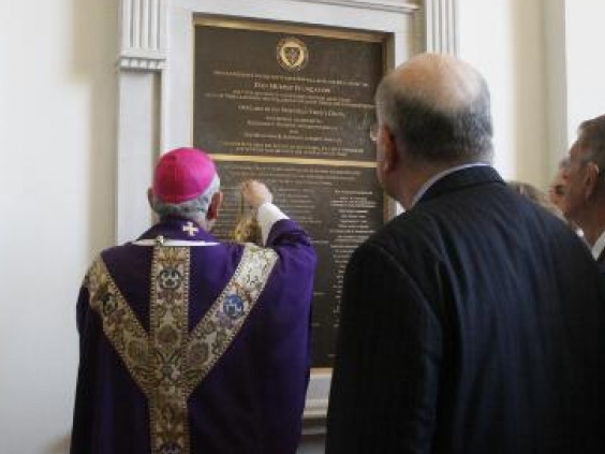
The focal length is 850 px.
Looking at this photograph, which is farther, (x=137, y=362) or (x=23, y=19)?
(x=23, y=19)

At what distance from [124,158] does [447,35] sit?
1.69 metres

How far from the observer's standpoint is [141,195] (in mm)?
3491

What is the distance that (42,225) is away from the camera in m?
3.40

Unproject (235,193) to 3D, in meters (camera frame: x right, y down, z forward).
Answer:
(-0.30, -0.15, 3.72)

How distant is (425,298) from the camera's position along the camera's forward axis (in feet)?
4.62

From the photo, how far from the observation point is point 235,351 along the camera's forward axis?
2.67 meters

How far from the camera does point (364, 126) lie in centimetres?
403

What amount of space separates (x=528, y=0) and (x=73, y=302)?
2.82 m

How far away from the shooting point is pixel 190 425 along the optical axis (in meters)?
2.66

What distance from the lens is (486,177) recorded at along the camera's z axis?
160 centimetres

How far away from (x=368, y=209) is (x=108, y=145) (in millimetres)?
1247

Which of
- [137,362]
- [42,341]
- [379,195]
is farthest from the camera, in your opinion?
[379,195]

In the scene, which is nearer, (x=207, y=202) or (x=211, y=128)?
(x=207, y=202)

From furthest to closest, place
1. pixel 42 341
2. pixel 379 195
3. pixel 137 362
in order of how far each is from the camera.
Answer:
pixel 379 195 → pixel 42 341 → pixel 137 362

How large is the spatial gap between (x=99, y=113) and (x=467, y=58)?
1.94m

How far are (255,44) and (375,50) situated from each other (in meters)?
0.63

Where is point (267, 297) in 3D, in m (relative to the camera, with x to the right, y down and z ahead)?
(-0.11, 0.22, 2.69)

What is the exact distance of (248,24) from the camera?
3.83 m

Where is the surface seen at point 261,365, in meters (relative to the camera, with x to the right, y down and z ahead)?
(-0.13, 0.44, 2.71)

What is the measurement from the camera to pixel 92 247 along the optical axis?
3.49 m

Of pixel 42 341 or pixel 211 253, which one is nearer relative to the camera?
pixel 211 253

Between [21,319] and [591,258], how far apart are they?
239 centimetres
